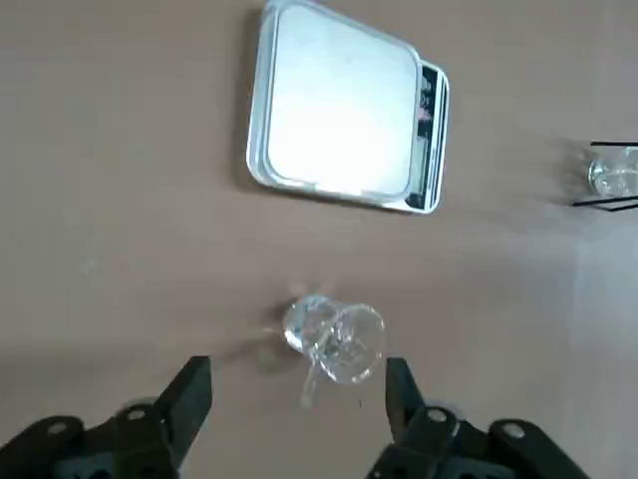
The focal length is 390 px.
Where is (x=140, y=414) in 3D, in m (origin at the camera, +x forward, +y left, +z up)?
(0.102, 0.048, -0.045)

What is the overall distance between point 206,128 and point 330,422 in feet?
0.922

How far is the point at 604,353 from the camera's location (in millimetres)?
611

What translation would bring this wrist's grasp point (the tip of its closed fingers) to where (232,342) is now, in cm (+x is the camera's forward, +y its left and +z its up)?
(15.6, 6.3, -2.8)

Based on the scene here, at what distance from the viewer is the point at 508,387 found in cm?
49.3

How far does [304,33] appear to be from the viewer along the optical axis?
0.294 m

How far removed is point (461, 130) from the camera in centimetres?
43.1

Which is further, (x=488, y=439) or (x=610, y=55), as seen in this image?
(x=610, y=55)

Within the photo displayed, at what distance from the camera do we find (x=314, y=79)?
299 mm

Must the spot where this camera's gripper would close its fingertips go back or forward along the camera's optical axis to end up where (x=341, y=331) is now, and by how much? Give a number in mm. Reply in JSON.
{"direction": "forward", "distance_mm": 145}

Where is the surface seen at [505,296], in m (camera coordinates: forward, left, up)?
(0.481, -0.232, -0.065)

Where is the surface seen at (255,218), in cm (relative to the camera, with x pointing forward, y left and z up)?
(31.7, 5.3, 2.2)

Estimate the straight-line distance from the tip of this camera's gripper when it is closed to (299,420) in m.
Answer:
0.217

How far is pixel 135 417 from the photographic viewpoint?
100 mm

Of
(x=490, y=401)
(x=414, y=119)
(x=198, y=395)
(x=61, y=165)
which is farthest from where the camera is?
(x=490, y=401)

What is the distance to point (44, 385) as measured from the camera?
9.88 inches

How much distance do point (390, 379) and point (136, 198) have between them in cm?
22.4

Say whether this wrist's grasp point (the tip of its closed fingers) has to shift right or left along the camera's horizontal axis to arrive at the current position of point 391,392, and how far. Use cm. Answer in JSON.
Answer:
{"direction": "right", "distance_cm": 3.2}

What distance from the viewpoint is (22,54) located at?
23.8cm

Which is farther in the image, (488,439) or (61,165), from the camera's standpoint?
(61,165)

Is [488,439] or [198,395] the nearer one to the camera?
[488,439]

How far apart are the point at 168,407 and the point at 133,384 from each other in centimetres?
19.9

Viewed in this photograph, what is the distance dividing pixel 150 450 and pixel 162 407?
0.029 m

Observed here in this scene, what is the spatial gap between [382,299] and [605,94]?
506mm

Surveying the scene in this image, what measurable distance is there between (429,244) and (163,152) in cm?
27.3

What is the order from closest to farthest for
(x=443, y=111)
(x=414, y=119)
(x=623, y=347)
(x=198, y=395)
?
(x=198, y=395)
(x=414, y=119)
(x=443, y=111)
(x=623, y=347)

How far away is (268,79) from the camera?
0.283m
